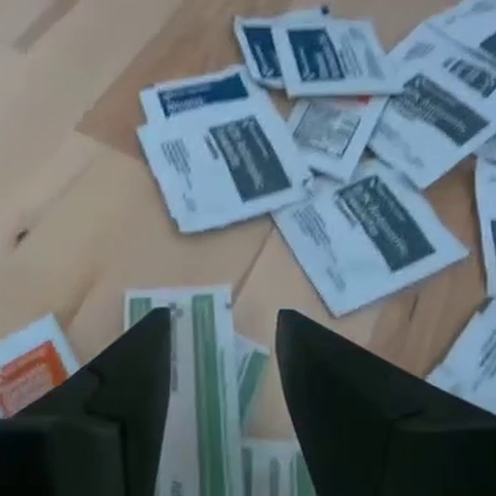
To bring the green-striped packet seen at (196, 365) toward the orange-marked packet seen at (24, 365), should the gripper drag it leftward in the image? Yes
In this photo, which edge of the orange-marked packet seen at (24, 365) faces toward the green-striped packet seen at (196, 365): left or right? Right
